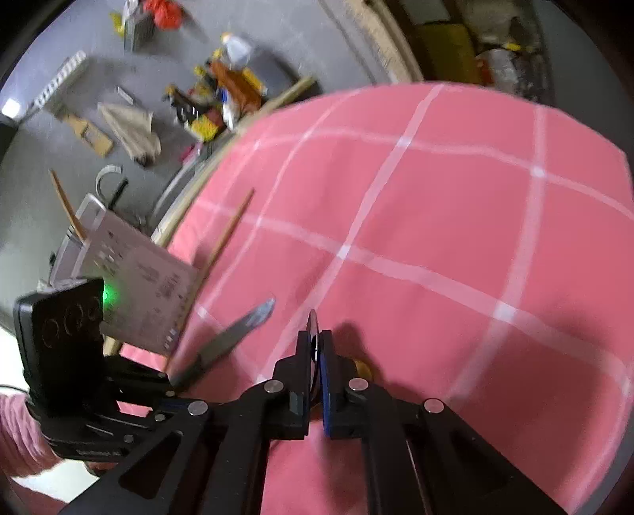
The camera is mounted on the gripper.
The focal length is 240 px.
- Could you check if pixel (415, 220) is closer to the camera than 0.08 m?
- no
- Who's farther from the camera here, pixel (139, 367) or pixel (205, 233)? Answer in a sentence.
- Of the pair pixel (139, 367) and pixel (205, 233), the one farther out is pixel (205, 233).
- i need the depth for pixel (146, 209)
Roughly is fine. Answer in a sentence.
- The depth at pixel (146, 209) is 0.77 m.
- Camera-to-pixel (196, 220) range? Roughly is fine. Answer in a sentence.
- Relative to the camera, pixel (196, 220) sits at a depth of 0.31 m.
